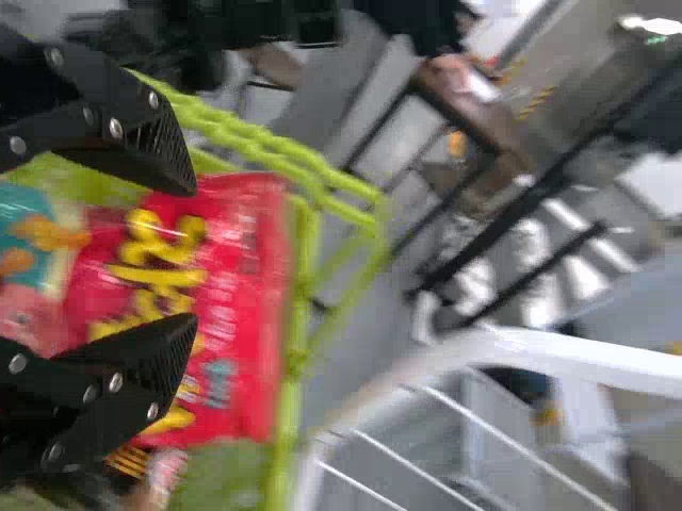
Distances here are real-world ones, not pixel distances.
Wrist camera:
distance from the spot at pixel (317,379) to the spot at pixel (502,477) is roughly 0.81 m
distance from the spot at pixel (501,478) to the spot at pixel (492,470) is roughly 0.04 m
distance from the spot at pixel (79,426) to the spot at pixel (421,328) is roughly 2.05 m
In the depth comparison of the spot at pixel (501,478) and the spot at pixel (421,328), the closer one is the spot at pixel (501,478).
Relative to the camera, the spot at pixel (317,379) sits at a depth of 1.55 m.
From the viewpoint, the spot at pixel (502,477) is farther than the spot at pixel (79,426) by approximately 1.50 m.
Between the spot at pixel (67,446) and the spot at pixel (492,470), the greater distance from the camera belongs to the spot at pixel (492,470).
